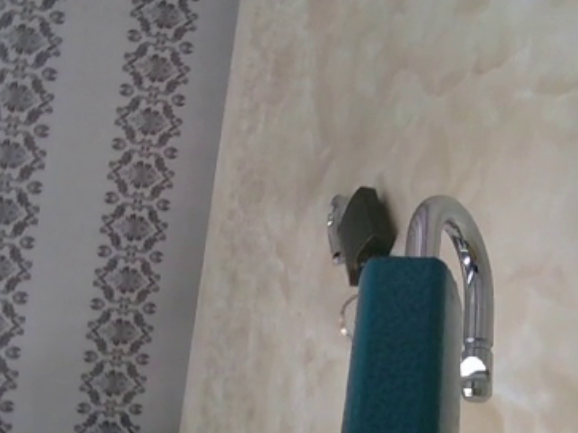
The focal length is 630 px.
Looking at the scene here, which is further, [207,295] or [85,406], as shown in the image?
[85,406]

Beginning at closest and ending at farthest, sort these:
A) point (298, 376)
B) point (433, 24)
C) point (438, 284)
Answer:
point (438, 284) → point (433, 24) → point (298, 376)

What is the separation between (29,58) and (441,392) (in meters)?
0.711

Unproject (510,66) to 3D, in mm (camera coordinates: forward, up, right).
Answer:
(187, 46, 68)

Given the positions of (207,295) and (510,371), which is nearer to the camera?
(510,371)

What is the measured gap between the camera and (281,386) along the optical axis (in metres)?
0.364

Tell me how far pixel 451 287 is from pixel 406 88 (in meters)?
0.190

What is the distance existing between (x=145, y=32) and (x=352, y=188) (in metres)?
0.501

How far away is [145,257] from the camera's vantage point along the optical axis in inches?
28.93

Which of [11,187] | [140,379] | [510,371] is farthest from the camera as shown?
[140,379]

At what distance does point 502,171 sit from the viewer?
7.23 inches

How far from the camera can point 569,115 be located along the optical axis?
158mm

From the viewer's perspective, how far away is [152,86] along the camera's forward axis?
2.383 ft

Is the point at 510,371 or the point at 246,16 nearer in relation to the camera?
the point at 510,371

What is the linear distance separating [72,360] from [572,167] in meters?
0.670

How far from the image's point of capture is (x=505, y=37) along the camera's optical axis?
19.2 cm

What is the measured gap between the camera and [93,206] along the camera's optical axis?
0.718 meters

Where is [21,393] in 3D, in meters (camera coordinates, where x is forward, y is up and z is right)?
(0.709, -0.194, -0.288)

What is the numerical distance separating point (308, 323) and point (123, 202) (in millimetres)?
445

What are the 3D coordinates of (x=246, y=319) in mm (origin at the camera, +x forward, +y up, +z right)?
(465, -76, -31)

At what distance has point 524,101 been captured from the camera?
0.584 ft

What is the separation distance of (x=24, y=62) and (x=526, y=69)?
2.059 feet

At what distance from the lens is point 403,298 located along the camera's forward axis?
7.4cm
